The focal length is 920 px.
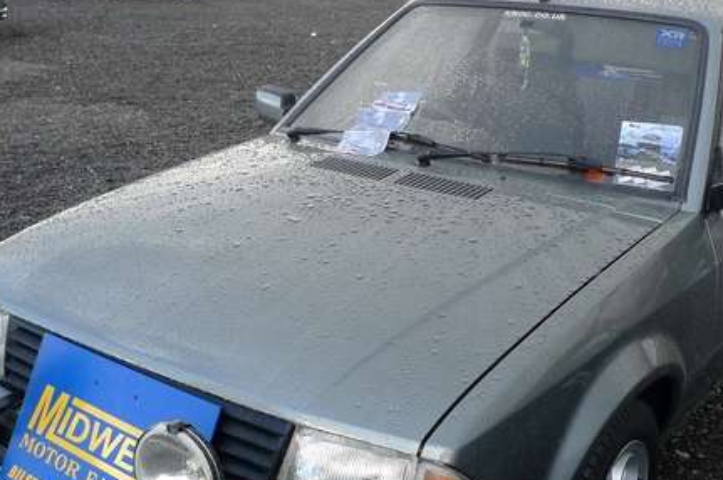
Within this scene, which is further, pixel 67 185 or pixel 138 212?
pixel 67 185

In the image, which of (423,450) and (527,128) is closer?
(423,450)

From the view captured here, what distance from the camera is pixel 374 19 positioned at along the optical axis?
1867 centimetres

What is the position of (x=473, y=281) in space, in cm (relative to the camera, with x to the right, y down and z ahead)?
(28, 10, 224)

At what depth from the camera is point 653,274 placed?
241 cm

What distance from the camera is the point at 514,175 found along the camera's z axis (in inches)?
113

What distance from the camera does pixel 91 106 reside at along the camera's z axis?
9.40m

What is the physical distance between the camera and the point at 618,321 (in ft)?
7.30

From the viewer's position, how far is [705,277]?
2694mm

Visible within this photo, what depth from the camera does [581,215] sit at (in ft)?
8.54

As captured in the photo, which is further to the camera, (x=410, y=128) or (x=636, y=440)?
(x=410, y=128)

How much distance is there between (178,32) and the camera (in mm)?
15426

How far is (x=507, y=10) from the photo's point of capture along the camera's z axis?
332 centimetres

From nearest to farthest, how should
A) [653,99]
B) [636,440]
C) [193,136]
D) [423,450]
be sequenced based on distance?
[423,450], [636,440], [653,99], [193,136]

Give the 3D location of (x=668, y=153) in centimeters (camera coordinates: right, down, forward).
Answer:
(94, -26, 280)

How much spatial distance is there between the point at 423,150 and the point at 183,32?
43.1 feet

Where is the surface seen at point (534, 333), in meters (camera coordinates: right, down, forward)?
(0.39, 0.21, 2.04)

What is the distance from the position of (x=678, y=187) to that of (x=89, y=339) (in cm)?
173

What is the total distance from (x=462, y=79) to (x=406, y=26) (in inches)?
20.4

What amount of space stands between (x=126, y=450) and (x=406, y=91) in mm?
1740

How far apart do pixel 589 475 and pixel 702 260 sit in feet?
2.90

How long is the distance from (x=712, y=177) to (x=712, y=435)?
124cm

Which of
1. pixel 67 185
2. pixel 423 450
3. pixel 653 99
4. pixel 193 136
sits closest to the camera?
pixel 423 450
